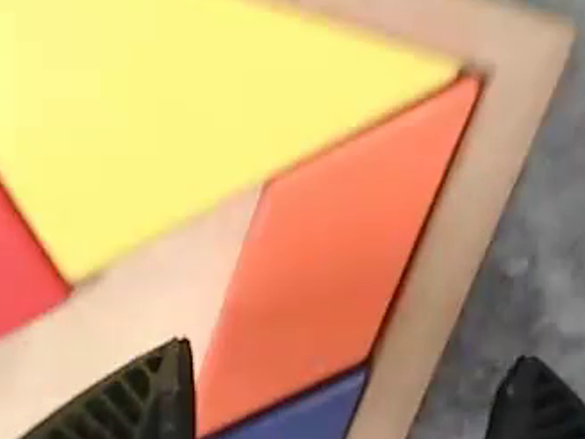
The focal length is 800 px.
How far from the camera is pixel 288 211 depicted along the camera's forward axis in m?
0.129

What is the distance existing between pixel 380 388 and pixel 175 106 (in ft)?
0.196

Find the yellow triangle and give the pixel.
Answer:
[118,115]

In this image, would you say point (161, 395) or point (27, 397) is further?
point (27, 397)

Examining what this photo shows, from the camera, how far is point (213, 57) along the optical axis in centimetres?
12.0

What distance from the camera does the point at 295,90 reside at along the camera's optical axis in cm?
12.3

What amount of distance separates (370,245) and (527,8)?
45 millimetres

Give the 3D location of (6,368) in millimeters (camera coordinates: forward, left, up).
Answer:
(140, 51, -26)

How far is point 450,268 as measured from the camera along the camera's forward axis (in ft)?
0.437

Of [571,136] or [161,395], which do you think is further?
[571,136]

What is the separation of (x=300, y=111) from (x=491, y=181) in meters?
0.032

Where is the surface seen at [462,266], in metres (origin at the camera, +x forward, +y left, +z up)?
(0.133, -0.028, -0.008)

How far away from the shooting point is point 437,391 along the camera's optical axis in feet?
0.491

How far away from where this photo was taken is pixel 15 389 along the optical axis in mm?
142

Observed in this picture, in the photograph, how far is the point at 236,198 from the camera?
0.133m

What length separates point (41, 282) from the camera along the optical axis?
0.426 feet

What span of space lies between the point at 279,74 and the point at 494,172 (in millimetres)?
37
